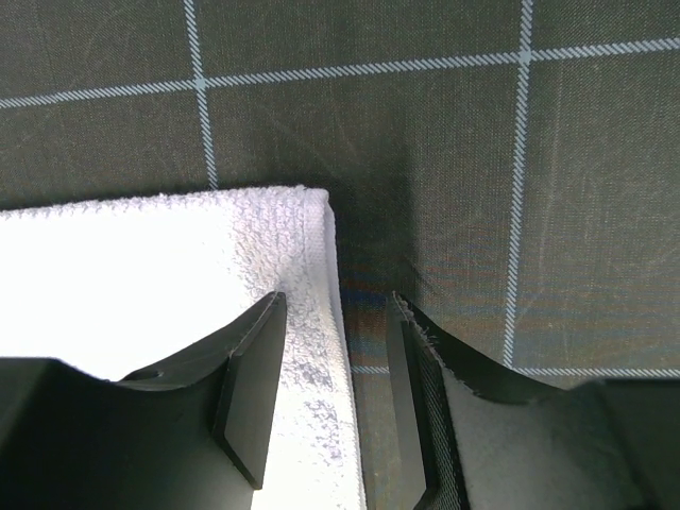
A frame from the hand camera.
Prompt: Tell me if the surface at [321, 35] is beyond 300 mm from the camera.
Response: no

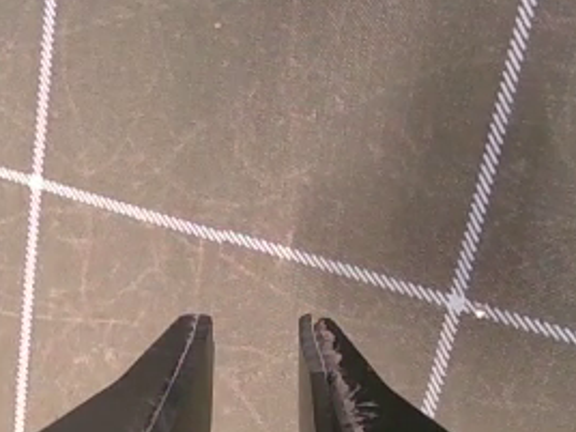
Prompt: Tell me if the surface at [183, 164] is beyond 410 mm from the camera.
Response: no

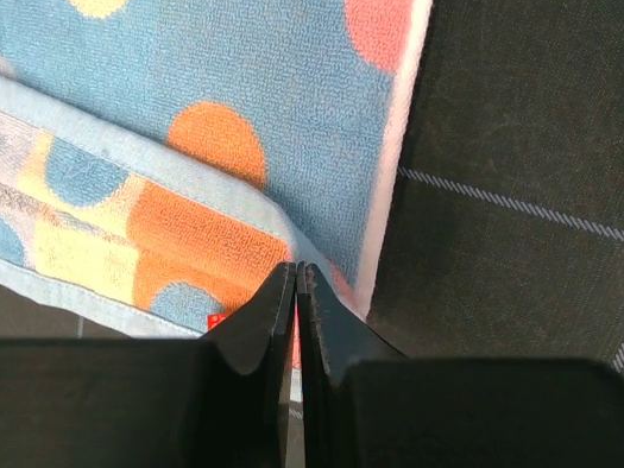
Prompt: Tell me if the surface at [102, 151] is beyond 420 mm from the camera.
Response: no

